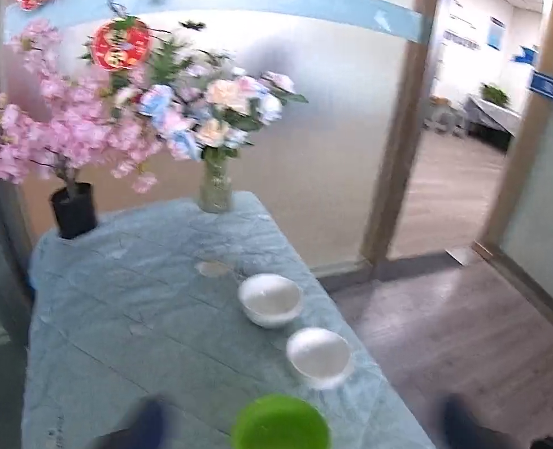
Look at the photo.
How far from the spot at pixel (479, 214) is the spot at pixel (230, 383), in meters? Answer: 2.567 meters
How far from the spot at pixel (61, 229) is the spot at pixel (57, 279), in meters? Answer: 0.165 meters
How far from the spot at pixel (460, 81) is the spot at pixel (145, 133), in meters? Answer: 5.648 meters
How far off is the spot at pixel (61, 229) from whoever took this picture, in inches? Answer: 30.9 inches
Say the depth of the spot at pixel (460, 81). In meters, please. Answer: 4.793 meters
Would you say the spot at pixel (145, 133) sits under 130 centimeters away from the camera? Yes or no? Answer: Yes
